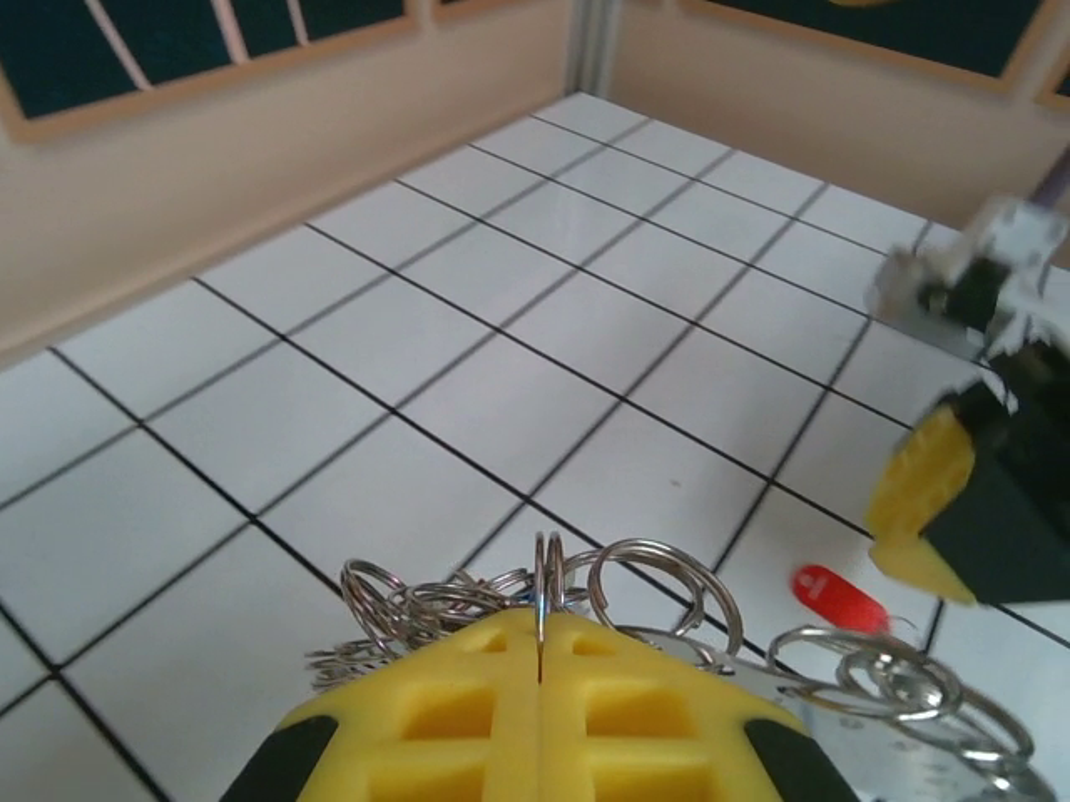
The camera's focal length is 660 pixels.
Query: I'd like to know the width of the red key.
Result: My estimate is 21 millimetres.
Query: How far does the red key lie from the point of view of this shot?
Result: Its depth is about 327 millimetres.
